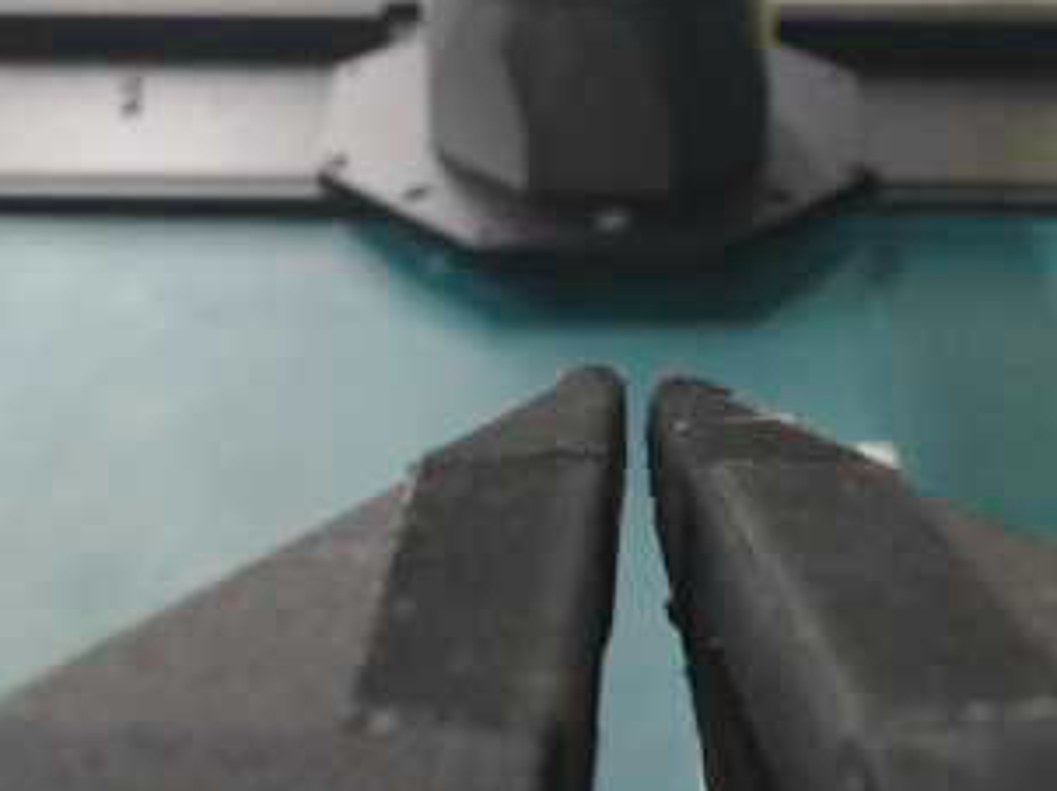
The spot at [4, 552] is 0.0 centimetres above the tabletop.
